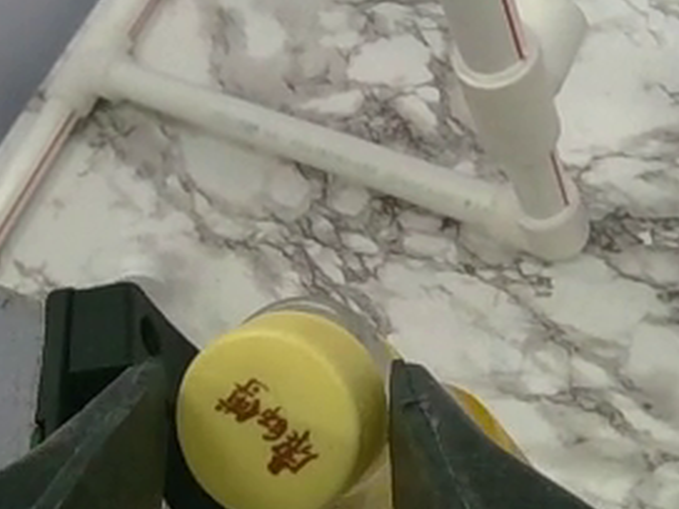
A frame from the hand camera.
Q1. Report the depth value at the surface at column 106, row 133. I need it in cm. Leave out the unit.
A1. 69.2

Q2. For my depth test, please say which of the surface at column 315, row 16 and the surface at column 41, row 11 is the farther object.
A2. surface at column 41, row 11

Q3. Camera-to-surface at column 642, row 26 range, in cm? Leave out the unit.
A3. 57.0

Q4. How far is the surface at column 315, row 16 away from the surface at column 525, row 168, in cm? Leave out the unit.
A4. 27.8

Q5. Need depth of the surface at column 41, row 160 from the camera. I need it in cm. Leave out the unit.
A5. 68.4

Q6. If I'm looking through this camera, how far away is the surface at column 525, row 168, in cm? Leave out the unit.
A6. 43.8

